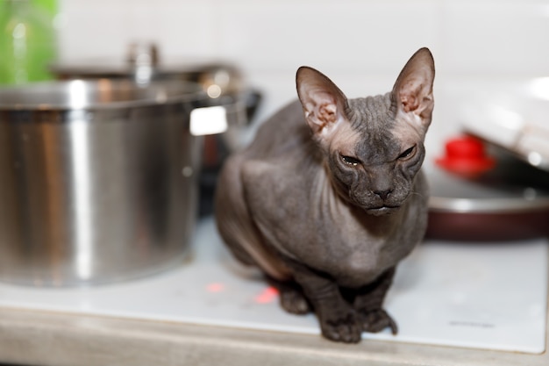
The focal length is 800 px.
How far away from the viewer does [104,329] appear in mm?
838

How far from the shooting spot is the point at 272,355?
2.56 feet

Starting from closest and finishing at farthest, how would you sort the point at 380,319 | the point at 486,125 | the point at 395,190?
1. the point at 395,190
2. the point at 380,319
3. the point at 486,125

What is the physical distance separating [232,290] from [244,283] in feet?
0.09

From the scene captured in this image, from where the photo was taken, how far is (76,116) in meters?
0.90

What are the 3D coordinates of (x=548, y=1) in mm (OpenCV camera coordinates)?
(409, -271, 1192)

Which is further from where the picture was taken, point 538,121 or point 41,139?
point 538,121

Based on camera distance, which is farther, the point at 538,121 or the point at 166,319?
the point at 538,121

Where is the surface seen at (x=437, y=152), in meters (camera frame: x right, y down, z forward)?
(0.26, -0.05, 1.26)

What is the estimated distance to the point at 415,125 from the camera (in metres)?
0.70

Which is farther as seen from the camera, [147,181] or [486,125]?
[486,125]

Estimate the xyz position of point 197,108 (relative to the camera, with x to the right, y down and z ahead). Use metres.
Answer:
(-0.10, -0.10, 1.03)

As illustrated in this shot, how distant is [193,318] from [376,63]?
1.92 feet

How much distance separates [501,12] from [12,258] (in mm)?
788

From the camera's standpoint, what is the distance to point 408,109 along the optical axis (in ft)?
2.28

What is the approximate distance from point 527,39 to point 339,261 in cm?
62

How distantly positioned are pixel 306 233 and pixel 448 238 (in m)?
0.38

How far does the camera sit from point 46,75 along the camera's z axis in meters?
1.42

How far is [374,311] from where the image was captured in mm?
822

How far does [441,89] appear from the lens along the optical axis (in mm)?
1269

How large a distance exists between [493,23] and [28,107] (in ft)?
2.32

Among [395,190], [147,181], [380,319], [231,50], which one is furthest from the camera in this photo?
[231,50]

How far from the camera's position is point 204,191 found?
1.23m
